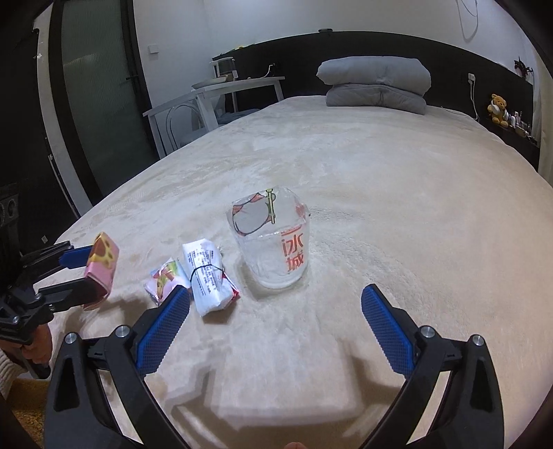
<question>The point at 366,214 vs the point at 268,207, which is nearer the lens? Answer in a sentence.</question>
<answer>Of the point at 366,214 and the point at 268,207, nearest the camera position is the point at 268,207.</answer>
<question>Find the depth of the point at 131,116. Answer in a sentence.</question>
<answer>Relative to the camera, the point at 131,116 sits at a depth of 1.065 m.</answer>
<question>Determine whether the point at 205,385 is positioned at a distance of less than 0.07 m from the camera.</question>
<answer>no</answer>
